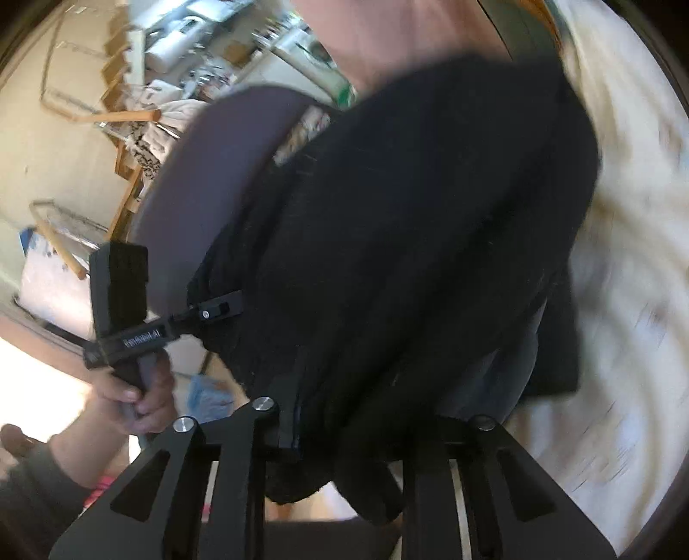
Which one is closer up, the spot at (379, 76) or the spot at (131, 384)? Answer: spot at (131, 384)
Estimate, in the real 3D scene, the distance from the spot at (121, 374) to the spot at (216, 88). In cm, please. Answer: 233.1
Given the spot at (121, 374) and the spot at (216, 88), return the one closer to the camera. Answer: spot at (121, 374)
Estimate the distance from the camera to the spot at (130, 389). In cm, please. Answer: 16.8
Give me the depth of the spot at (169, 138). In cm, please. Answer: 78.4
